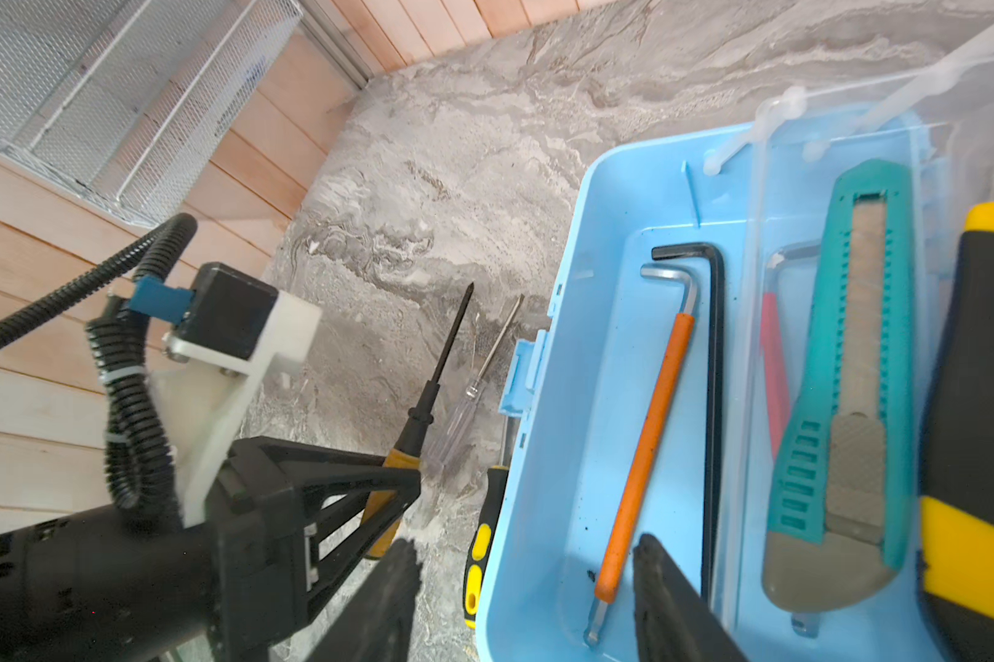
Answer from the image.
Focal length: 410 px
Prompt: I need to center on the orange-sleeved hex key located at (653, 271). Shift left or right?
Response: The orange-sleeved hex key located at (653, 271)? right.

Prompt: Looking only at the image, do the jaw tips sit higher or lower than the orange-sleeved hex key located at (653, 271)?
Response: The jaw tips are lower in the image.

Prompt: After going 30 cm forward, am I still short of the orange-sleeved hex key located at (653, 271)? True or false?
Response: False

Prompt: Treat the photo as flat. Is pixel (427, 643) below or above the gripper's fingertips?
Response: Pixel (427, 643) appears below the gripper's fingertips in the photo.

